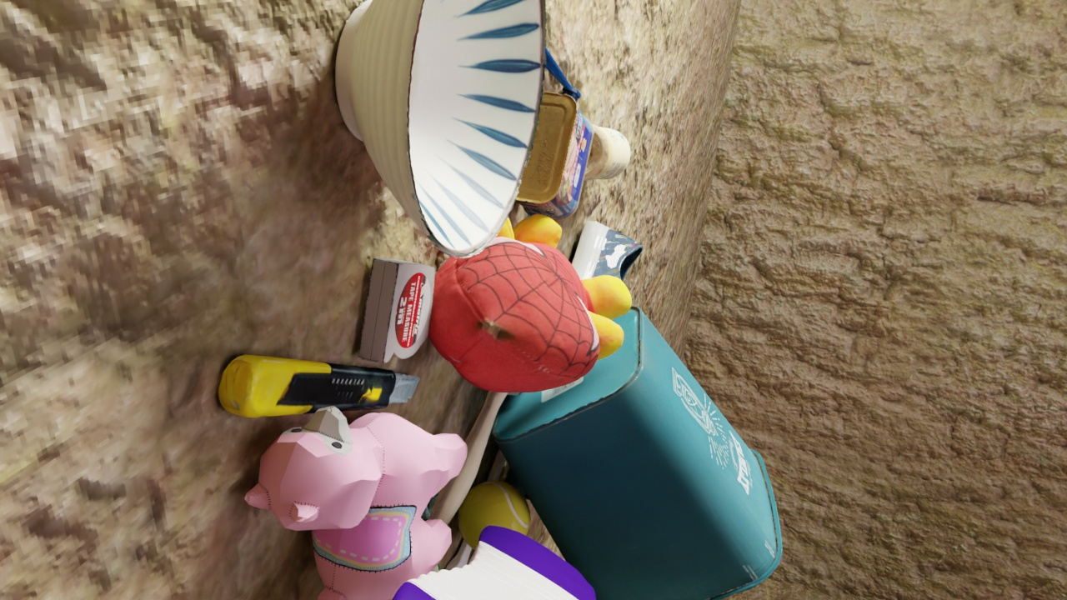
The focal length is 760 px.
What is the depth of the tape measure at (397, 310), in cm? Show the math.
Endpoints: (400, 260), (385, 362)
Physical span ≈ 6.4 cm
Span in the image = √((400 - 385)² + (362 - 260)²) = 103 px
Depth = focal length · physical span / span in the image = 760 · 6.4 / 103 = 47.2 cm
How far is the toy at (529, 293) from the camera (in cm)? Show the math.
Endpoints: (432, 303), (632, 303)
Physical span ≈ 14.9 cm
Span in the image = 632 - 432 = 200 px
Depth = focal length · physical span / span in the image = 760 · 14.9 / 200 = 56.6 cm
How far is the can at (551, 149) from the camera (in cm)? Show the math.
Endpoints: (570, 95), (541, 214)
Physical span ≈ 10.5 cm
Span in the image = √((570 - 541)² + (214 - 95)²) = 122 px
Depth = focal length · physical span / span in the image = 760 · 10.5 / 122 = 65.4 cm
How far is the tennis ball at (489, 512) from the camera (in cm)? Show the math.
Endpoints: (457, 515), (530, 515)
Physical span ≈ 6.6 cm
Span in the image = 530 - 457 = 73 px
Depth = focal length · physical span / span in the image = 760 · 6.6 / 73 = 68.7 cm
